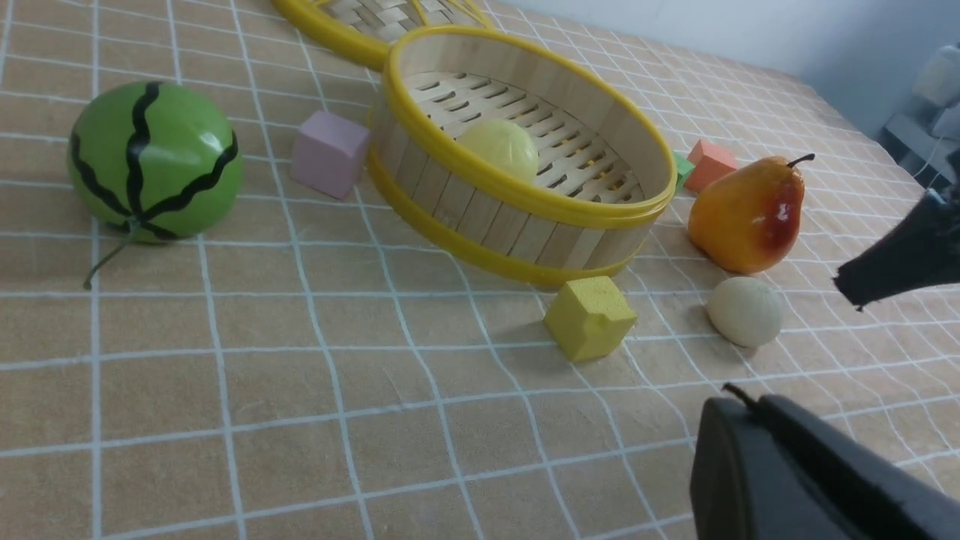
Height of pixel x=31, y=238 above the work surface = 0.0cm.
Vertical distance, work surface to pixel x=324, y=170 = 1.5cm.
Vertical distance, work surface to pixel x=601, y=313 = 3.4cm.
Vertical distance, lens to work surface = 26.3cm.
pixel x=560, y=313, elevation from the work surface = 1.6cm.
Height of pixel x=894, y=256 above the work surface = 11.2cm.
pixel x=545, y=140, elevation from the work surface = 2.6cm.
